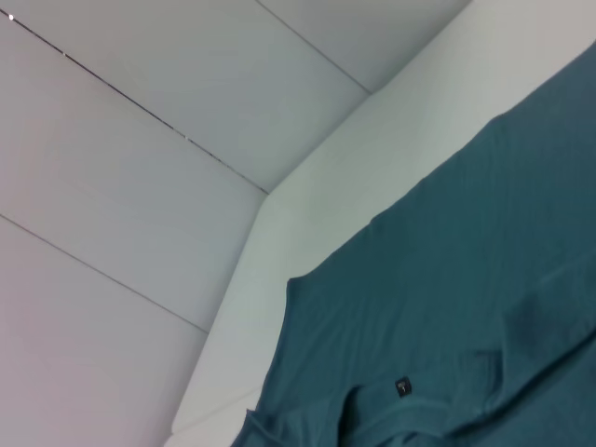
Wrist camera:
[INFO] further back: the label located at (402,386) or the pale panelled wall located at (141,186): the pale panelled wall
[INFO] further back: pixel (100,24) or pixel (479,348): pixel (100,24)
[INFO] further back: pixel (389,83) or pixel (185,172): pixel (185,172)
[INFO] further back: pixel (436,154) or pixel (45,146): pixel (45,146)
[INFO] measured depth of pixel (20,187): 1034 mm
